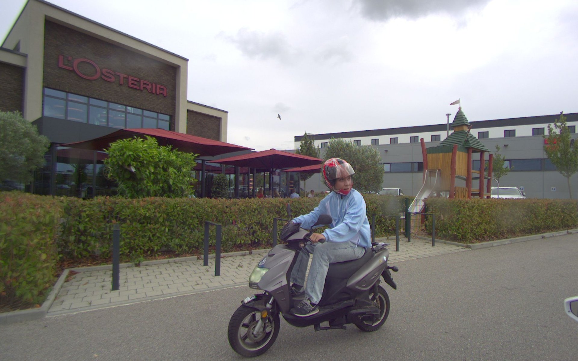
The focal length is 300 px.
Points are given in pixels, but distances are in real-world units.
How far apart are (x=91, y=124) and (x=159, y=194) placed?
7628mm

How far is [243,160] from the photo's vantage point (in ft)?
50.9

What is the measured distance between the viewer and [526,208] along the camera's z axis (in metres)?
9.99

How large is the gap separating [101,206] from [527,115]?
68011 millimetres

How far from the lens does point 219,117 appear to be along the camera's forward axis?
72.1ft

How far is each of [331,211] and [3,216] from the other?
11.8ft

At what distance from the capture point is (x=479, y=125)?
2253 inches

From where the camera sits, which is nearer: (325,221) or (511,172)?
(325,221)

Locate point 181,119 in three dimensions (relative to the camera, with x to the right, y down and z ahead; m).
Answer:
(-7.12, -3.92, 19.23)

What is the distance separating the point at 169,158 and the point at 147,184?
0.75m

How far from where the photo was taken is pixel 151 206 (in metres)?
5.77

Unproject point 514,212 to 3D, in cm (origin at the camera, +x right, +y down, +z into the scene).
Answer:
(735, 94, 975)

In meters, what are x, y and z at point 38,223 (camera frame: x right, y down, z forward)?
(-3.32, 0.51, 3.90)

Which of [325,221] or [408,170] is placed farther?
[408,170]

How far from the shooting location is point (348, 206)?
2.97m

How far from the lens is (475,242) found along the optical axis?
7600 mm

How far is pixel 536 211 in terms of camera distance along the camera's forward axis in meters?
9.89

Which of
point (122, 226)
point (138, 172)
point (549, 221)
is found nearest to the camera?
point (122, 226)

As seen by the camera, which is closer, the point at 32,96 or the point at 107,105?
the point at 32,96

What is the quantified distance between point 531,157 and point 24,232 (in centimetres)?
3823

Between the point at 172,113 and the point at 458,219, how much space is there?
57.1ft

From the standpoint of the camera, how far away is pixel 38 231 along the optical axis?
12.3 ft

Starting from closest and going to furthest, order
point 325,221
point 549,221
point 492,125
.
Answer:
point 325,221 → point 549,221 → point 492,125
